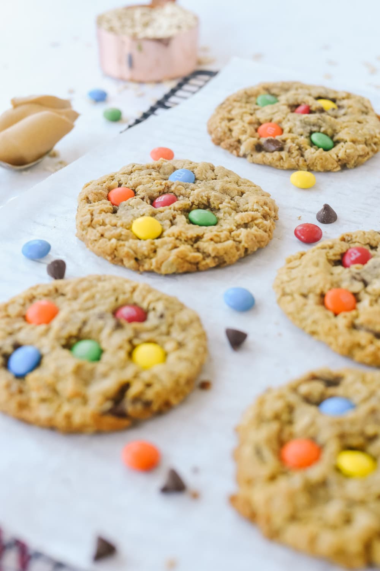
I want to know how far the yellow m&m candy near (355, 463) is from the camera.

28.7 cm.

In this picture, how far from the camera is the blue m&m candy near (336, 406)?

30.7 cm.

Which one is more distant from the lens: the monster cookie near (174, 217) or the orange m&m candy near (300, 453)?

The monster cookie.

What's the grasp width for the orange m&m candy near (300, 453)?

1.3 cm.

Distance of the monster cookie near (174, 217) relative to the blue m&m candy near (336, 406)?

13.0 cm.

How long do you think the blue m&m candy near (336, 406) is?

1.2 cm.

